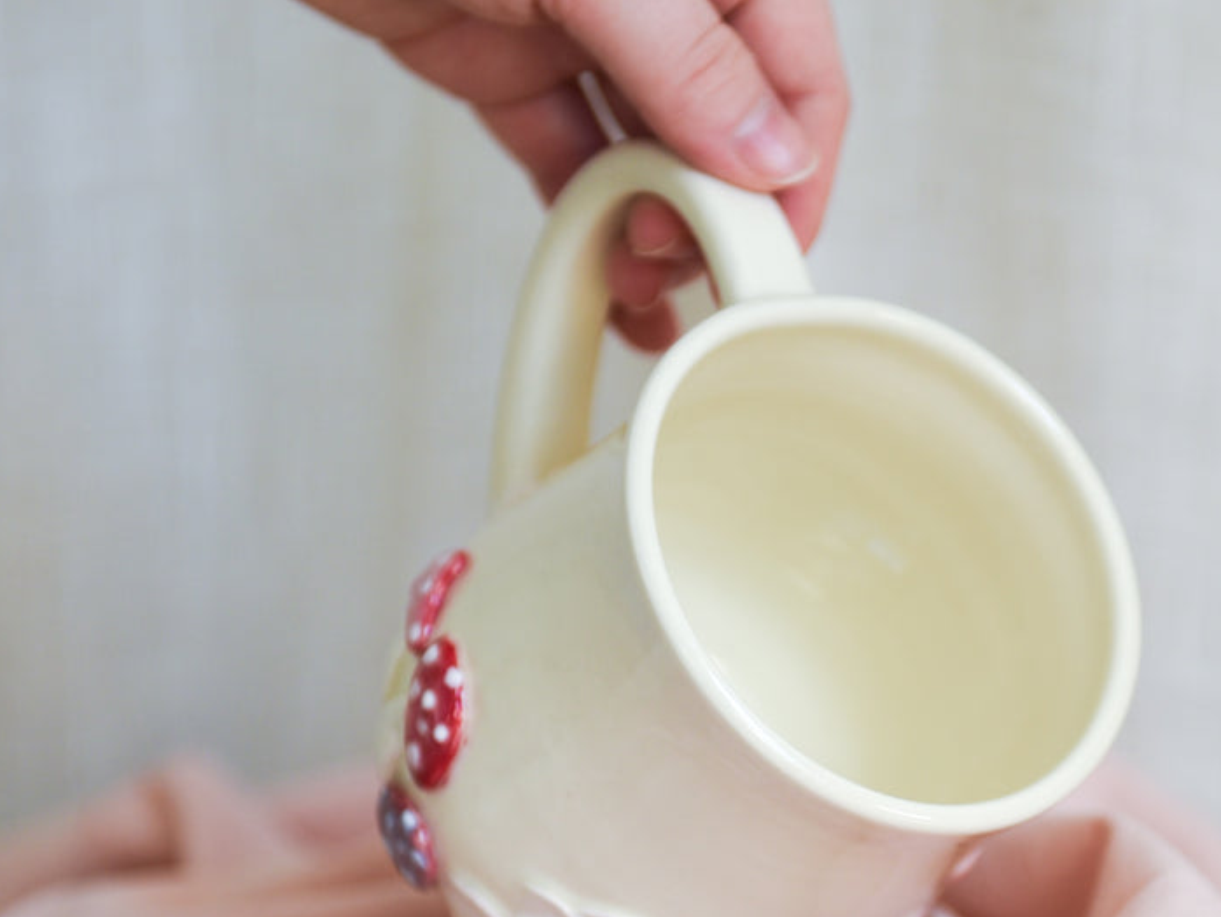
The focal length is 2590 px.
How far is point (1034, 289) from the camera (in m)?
0.54
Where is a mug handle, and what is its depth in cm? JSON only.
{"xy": [581, 296], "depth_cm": 40.3}
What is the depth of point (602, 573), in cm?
34.3
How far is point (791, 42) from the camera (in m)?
0.43
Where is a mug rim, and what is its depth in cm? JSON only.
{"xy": [1069, 475], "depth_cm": 37.8}
